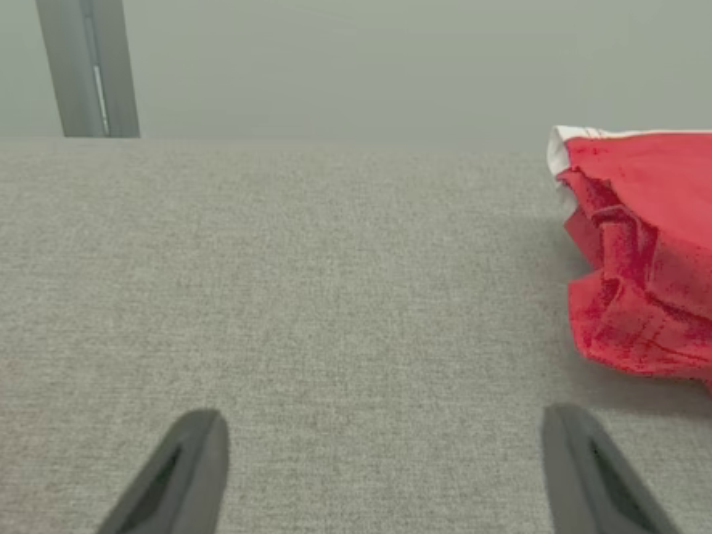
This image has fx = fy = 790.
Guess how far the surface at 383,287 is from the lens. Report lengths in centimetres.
Approx. 31.9 cm.
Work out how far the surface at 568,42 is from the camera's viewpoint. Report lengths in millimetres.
Approx. 736 mm.
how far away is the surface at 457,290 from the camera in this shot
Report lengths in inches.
Approx. 12.6 in.
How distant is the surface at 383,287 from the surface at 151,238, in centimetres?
Approx. 10.2 cm.
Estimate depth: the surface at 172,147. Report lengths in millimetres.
Approx. 426 mm.
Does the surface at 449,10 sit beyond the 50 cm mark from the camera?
Yes.
